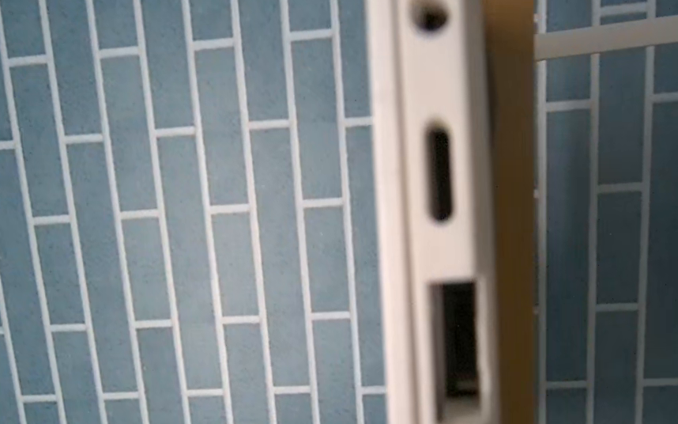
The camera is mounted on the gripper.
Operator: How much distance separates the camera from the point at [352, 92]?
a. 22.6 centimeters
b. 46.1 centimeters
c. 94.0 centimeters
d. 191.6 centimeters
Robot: b. 46.1 centimeters
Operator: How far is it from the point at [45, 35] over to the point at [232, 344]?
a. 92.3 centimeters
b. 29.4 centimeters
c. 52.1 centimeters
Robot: b. 29.4 centimeters
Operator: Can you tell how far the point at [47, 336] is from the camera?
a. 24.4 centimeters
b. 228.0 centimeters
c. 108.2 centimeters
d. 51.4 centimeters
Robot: d. 51.4 centimeters
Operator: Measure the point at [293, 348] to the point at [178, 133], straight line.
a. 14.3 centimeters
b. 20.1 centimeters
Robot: b. 20.1 centimeters
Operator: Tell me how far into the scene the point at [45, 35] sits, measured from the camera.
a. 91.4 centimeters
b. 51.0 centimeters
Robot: b. 51.0 centimeters
